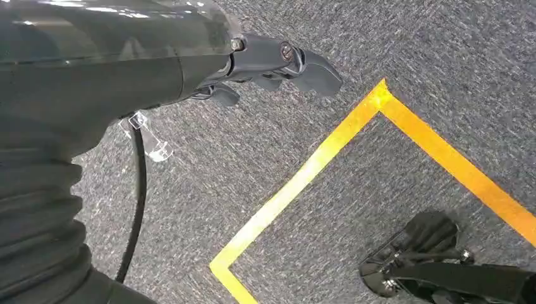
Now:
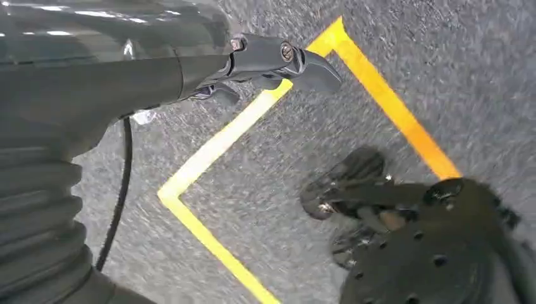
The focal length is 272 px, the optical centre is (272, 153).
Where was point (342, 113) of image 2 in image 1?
[398, 174]
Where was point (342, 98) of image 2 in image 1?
[396, 159]
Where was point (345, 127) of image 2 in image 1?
[402, 190]
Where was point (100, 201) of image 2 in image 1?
[154, 272]
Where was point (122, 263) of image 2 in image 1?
out of view
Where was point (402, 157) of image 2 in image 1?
[478, 221]
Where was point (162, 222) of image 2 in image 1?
[213, 295]
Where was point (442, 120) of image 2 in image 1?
[523, 176]
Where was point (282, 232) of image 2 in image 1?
out of view
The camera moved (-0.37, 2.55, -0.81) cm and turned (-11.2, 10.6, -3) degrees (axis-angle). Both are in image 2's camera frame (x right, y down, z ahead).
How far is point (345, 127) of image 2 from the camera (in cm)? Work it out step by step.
Same point in image 1: (402, 190)
Lens distortion: small
Without the rotation = (402, 190) rotated by (11.2, -10.6, 3) degrees = (343, 141)
Shift in y = 141 - 127 = 14 px
Pixels from centre = 141 - 153 = -12 px
Depth = (focal length * move down - pixels from centre * move ahead) / shift = (272 * 2.55 - (-12) * (-0.81)) / 14 = (693.6 - 9.72) / 14 = 683.88 / 14 = 48.8 cm
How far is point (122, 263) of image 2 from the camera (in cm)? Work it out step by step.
Same point in image 1: out of view, so can't triangulate
Depth by eye ≈ 57.5 cm
